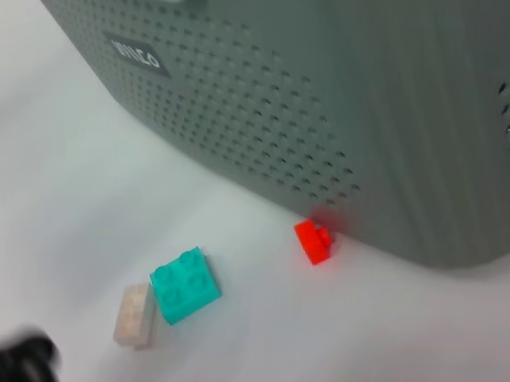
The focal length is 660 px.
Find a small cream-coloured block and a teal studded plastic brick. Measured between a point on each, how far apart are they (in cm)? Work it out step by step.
Small cream-coloured block: pixel (132, 317), depth ≈ 35.5 cm
Teal studded plastic brick: pixel (186, 284), depth ≈ 34.9 cm
Difference across the image ≈ 3.4 cm
Depth difference = 35.5 - 34.9 = 0.6 cm
Distance = √(difference across the image² + depth difference²) = √(3.4² + 0.6²) = 3.5 cm
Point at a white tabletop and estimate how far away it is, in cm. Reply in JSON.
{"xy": [31, 173], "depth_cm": 50.6}
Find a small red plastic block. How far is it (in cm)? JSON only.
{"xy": [313, 240], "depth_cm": 32.8}
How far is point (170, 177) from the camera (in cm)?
42.9
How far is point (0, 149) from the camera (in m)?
0.551
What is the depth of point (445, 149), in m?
0.231
